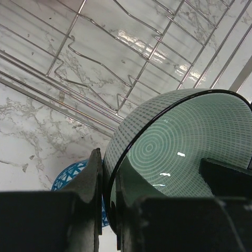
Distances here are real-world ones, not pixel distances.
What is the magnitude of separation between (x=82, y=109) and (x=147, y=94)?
0.343 ft

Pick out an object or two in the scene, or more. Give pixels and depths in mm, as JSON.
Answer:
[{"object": "bowl", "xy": [189, 142], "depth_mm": 172}]

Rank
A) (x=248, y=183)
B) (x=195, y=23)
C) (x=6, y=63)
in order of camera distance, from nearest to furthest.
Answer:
(x=248, y=183) → (x=6, y=63) → (x=195, y=23)

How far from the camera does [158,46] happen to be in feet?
1.02

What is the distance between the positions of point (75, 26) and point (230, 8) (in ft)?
0.77

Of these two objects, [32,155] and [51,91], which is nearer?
[51,91]

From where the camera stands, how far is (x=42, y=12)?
0.26 m

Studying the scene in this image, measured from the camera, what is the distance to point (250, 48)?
34.4cm

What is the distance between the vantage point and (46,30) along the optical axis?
270 millimetres

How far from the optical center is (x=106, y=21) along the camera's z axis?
0.28m

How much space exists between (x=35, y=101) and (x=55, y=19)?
0.12 m

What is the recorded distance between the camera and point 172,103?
103mm

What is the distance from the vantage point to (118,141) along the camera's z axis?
0.355 feet

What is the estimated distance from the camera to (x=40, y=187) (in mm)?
332

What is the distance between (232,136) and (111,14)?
229 millimetres

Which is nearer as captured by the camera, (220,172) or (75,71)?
(220,172)

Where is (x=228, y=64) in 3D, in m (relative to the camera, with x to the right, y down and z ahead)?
(0.167, -0.100, 0.344)

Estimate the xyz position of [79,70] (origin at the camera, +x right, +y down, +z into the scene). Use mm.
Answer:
(-67, -81, 294)
